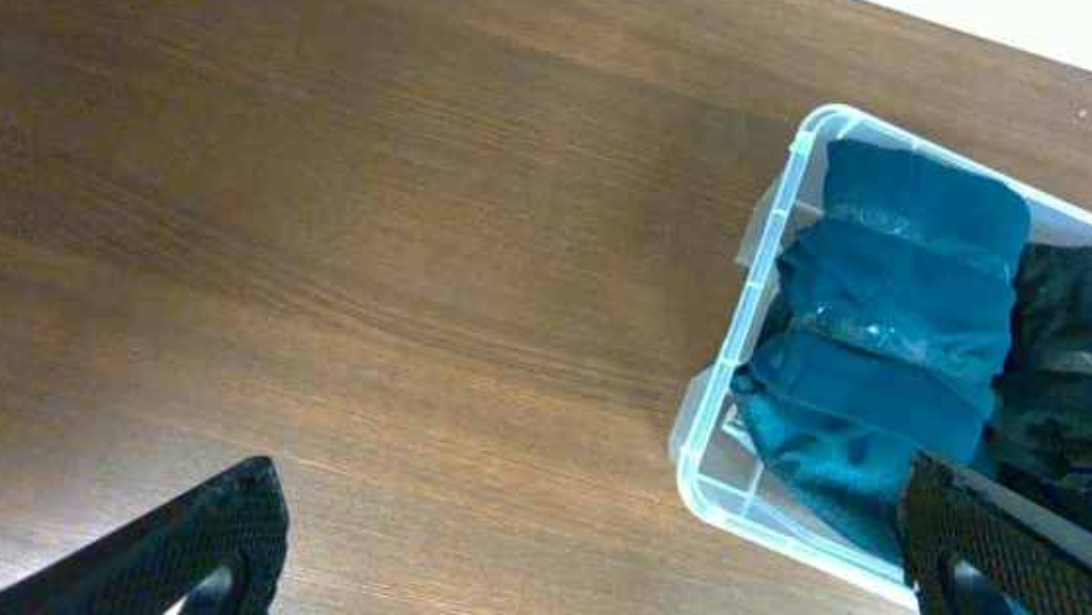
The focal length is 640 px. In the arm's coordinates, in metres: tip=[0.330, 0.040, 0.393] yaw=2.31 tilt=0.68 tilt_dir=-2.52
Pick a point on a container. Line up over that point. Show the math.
Container: pixel (789, 206)
Where the gripper would land: (544, 422)
Gap right in the picture ≈ 0.151 m
Gap up in the picture ≈ 0.140 m
Picture right, in the arm's axes = (cos(yaw), sin(yaw)) = (cos(2.31), sin(2.31)) = (-0.674, 0.739)
Picture up, in the arm's axes = (-sin(yaw), cos(yaw)) = (-0.739, -0.674)
Move = gap right × picture right + gap up × picture up = 0.151 × (-0.674, 0.739) + 0.140 × (-0.739, -0.674) = (-0.205, 0.017) m
New position = tip + move = (0.330, 0.040) + (-0.205, 0.017) = (0.125, 0.057) m
Length of the move = √((-0.205)² + 0.017²) = 0.206 m
Lined up to begin with (within 0.02 m)? 0.206 ≥ 0.02, so no
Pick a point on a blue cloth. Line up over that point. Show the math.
Blue cloth: pixel (860, 386)
Where the gripper would land: (544, 422)
Gap right in the picture ≈ 0.184 m
Gap up in the picture ≈ 0.026 m
Picture right, in the arm's axes = (cos(yaw), sin(yaw)) = (cos(2.31), sin(2.31)) = (-0.674, 0.739)
Picture up, in the arm's axes = (-sin(yaw), cos(yaw)) = (-0.739, -0.674)
Move = gap right × picture right + gap up × picture up = 0.184 × (-0.674, 0.739) + 0.026 × (-0.739, -0.674) = (-0.143, 0.118) m
New position = tip + move = (0.330, 0.040) + (-0.143, 0.118) = (0.187, 0.158) m
Length of the move = √((-0.143)² + 0.118²) = 0.185 m
Lined up to begin with (within 0.02 m)? 0.185 ≥ 0.02, so no
